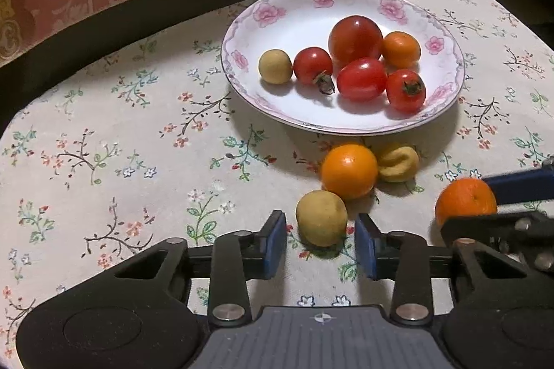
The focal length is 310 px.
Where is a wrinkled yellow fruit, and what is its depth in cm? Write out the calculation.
Location: (398, 162)
Edges: (398, 146), (398, 183)
Span in the image = 183 - 146 = 37 px
True span ≈ 2.2 cm
Depth = focal length · true span / span in the image = 310 · 2.2 / 37 = 18.4 cm
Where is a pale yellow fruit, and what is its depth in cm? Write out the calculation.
Location: (321, 217)
Edges: (317, 190), (327, 247)
Span in the image = √((327 - 317)² + (247 - 190)²) = 58 px
True span ≈ 3.1 cm
Depth = focal length · true span / span in the image = 310 · 3.1 / 58 = 16.6 cm
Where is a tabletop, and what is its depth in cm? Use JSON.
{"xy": [115, 133], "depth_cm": 20.3}
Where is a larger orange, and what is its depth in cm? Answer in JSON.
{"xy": [349, 170], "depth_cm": 16.6}
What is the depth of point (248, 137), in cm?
20.8
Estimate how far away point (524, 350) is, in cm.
3.9
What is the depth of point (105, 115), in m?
0.213
